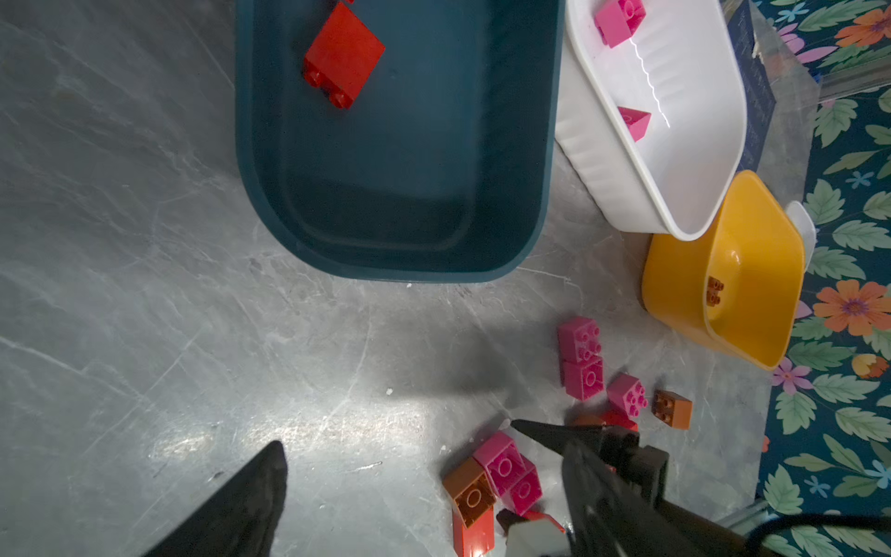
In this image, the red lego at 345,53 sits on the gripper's left.
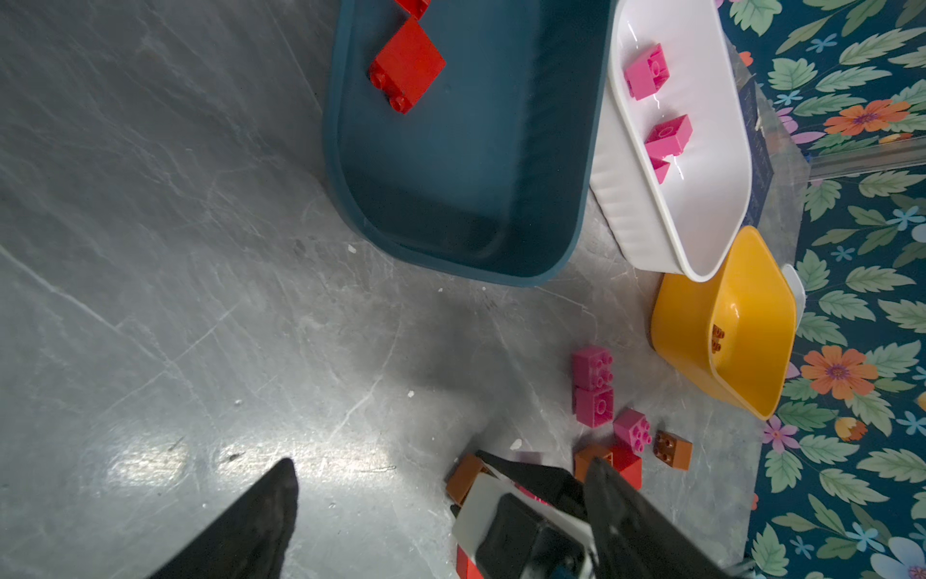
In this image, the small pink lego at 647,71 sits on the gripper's right.
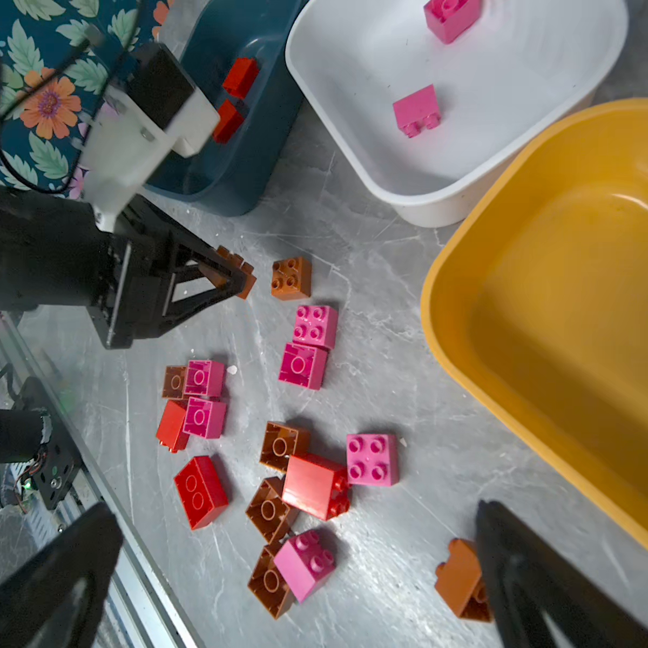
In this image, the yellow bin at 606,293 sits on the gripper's right.
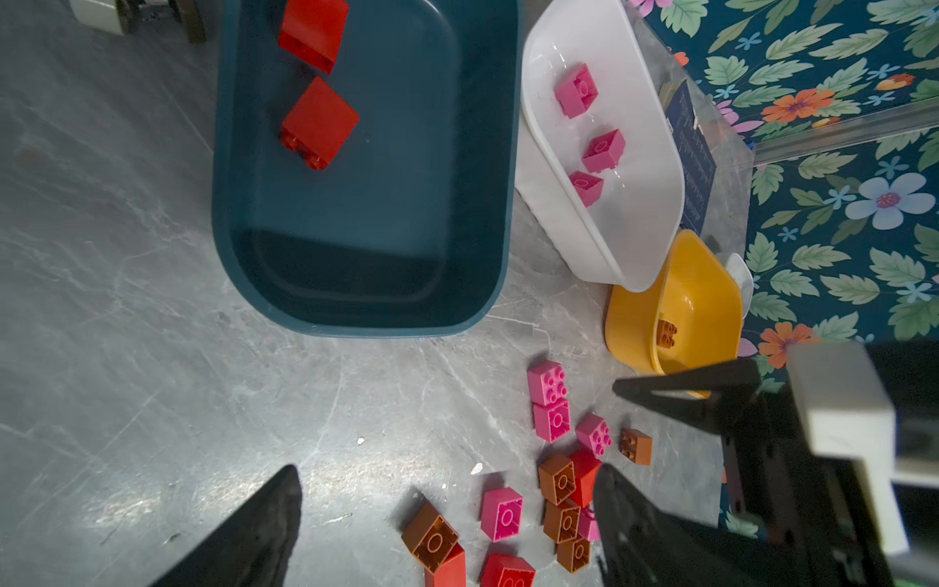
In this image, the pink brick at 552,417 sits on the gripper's right.
